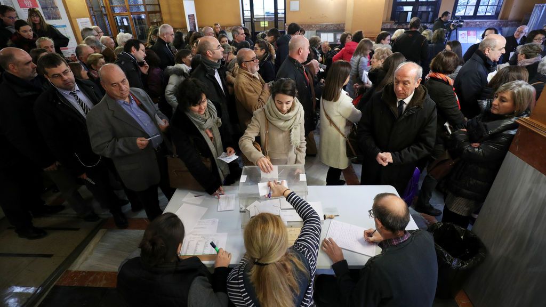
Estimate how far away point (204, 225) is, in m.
1.856
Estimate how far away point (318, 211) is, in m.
1.946
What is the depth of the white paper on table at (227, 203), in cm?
208.2
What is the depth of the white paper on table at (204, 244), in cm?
173.2
